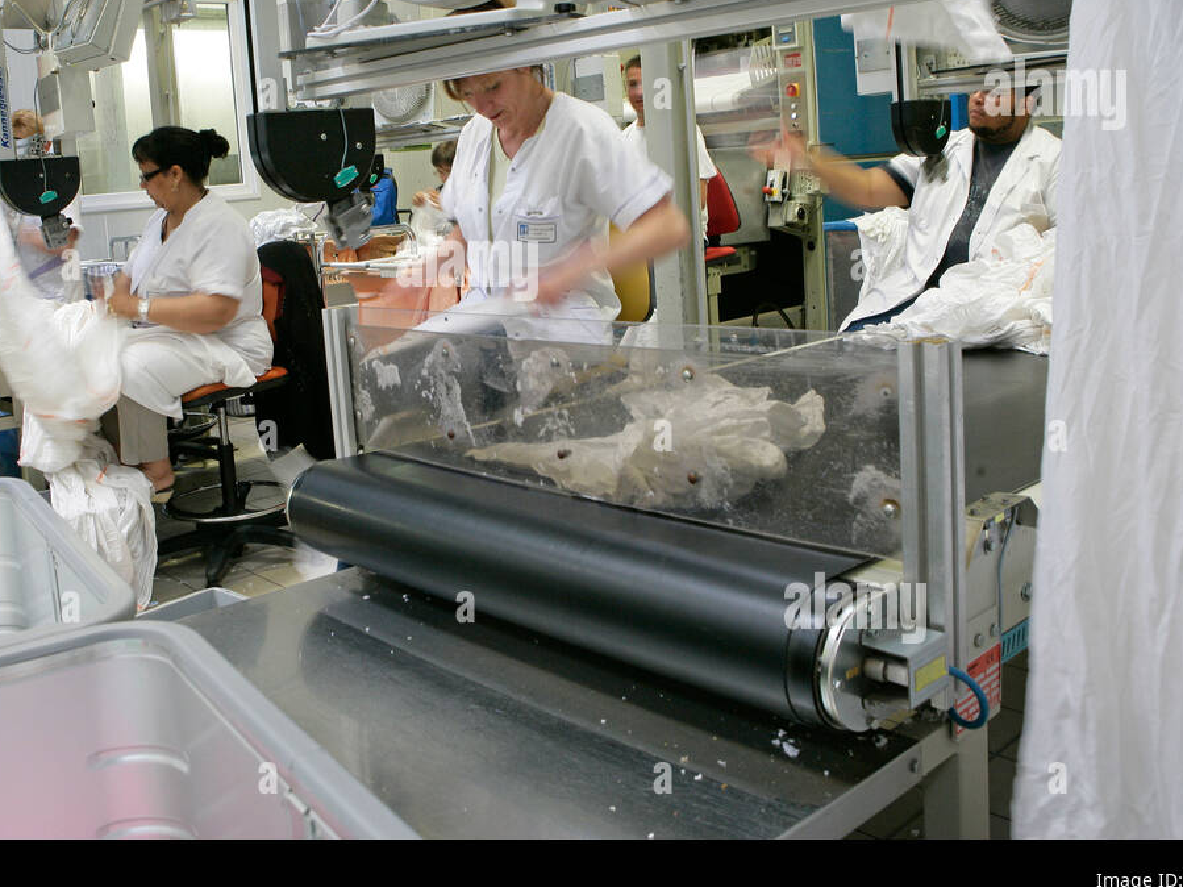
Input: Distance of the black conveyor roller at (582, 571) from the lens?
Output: 2.3 m
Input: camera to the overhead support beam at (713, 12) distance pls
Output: 2.4 m
